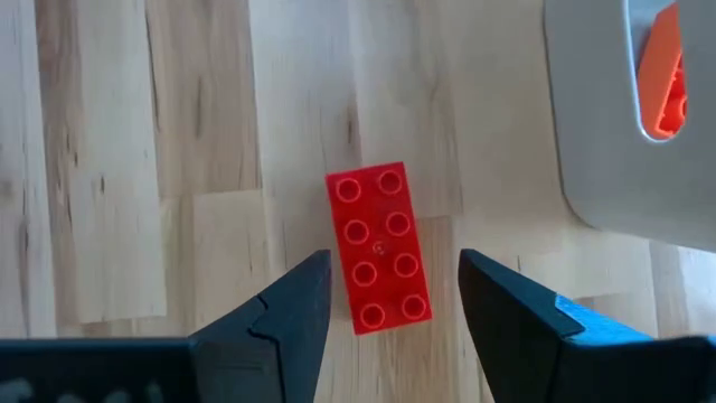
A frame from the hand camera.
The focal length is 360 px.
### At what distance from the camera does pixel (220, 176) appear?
153 millimeters.

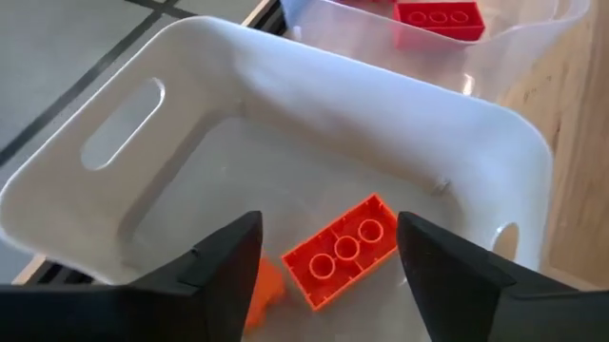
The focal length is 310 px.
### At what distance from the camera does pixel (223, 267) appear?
67 millimeters.

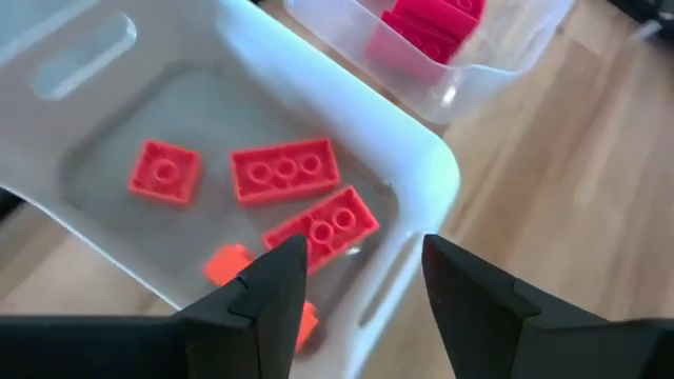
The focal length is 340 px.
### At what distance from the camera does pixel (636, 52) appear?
358 millimeters.

